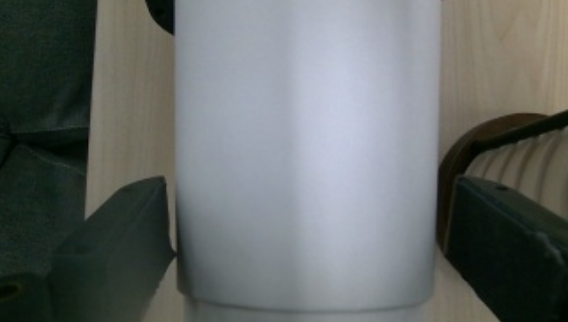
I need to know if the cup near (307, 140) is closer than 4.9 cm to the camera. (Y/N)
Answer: N
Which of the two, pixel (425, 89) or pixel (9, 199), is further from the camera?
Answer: pixel (9, 199)
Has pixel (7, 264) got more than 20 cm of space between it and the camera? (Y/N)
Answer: Y
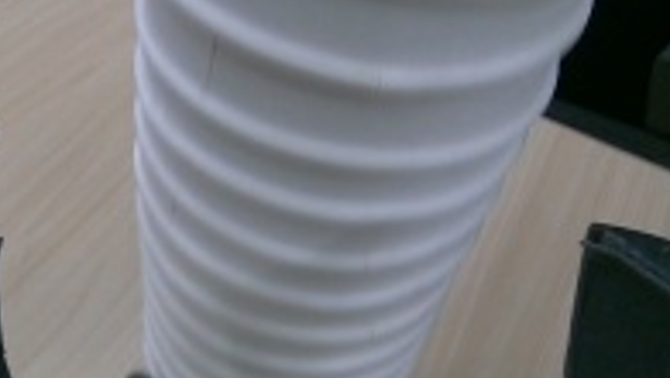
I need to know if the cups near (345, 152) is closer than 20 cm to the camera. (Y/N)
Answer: Y
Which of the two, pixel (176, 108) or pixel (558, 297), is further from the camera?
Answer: pixel (558, 297)
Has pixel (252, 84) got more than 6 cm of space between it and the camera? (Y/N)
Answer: Y
